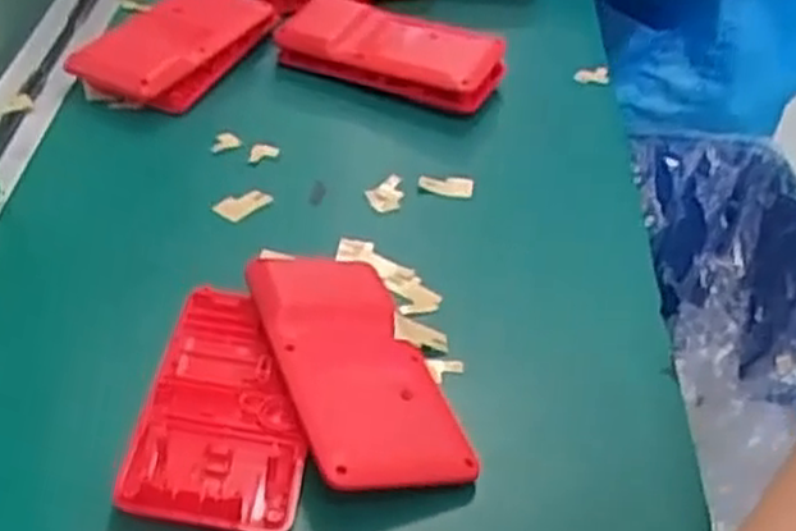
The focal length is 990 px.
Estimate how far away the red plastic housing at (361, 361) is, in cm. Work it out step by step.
Edge pixels: (306, 257), (409, 489)
Physical size ≈ 9.8 cm
Size in pixels = √((409 - 306)² + (489 - 257)²) = 254 px
Distance from the camera = focal length × physical size / size in pixels = 990 × 9.8 / 254 = 38.2 cm
